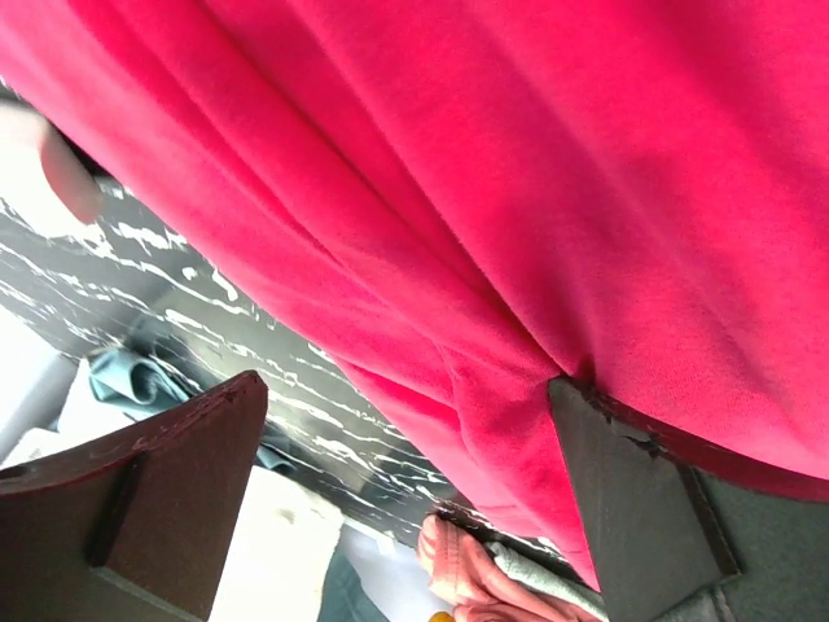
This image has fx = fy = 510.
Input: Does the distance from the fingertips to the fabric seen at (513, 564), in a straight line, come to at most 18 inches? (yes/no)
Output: Yes
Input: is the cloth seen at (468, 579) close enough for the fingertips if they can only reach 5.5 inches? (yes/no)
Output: No
